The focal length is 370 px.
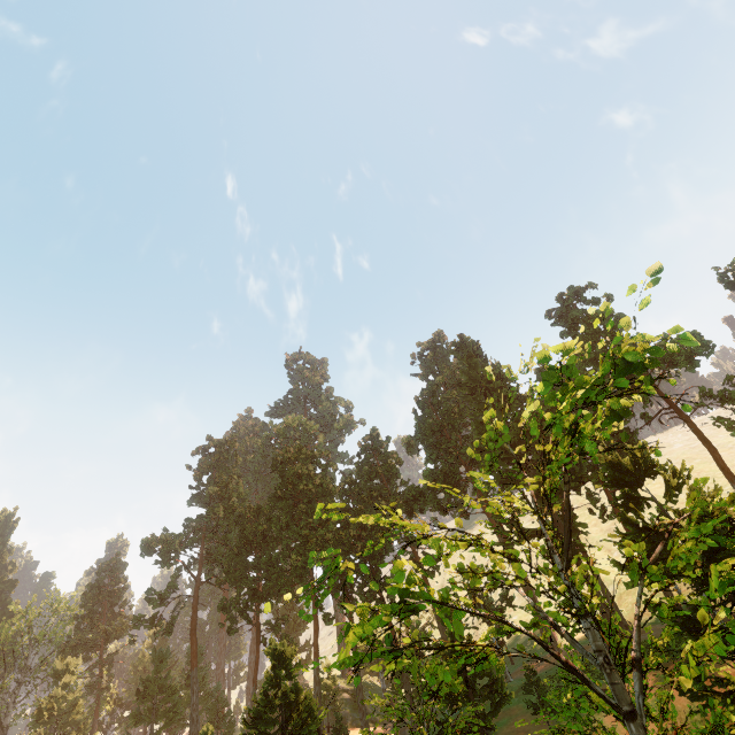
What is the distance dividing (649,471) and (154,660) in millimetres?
55001

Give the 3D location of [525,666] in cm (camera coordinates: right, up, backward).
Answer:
(1035, -1960, -2408)

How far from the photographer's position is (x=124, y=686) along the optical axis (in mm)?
67875

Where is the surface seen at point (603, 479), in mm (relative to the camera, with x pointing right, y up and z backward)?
(11901, -5646, -18531)

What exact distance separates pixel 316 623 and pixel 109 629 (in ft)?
97.8

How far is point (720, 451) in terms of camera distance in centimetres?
6216

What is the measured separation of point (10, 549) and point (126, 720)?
152 feet

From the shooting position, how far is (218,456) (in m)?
52.2

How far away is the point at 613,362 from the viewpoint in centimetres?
704

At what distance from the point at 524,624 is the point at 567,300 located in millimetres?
37498

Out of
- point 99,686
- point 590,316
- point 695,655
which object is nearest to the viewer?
point 695,655

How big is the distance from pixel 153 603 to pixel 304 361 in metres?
46.4

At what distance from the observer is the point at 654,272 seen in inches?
219

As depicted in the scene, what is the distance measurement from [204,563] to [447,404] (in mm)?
37082

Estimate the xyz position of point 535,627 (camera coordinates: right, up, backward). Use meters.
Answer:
(4.34, -6.71, -9.48)

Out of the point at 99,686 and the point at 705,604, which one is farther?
the point at 99,686

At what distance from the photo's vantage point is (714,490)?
16172 millimetres

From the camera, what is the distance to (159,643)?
198 ft

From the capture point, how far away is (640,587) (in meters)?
8.86

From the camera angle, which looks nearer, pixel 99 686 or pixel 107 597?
pixel 99 686

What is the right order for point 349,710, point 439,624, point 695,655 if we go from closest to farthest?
point 695,655
point 439,624
point 349,710

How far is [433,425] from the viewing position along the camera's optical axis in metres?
46.2
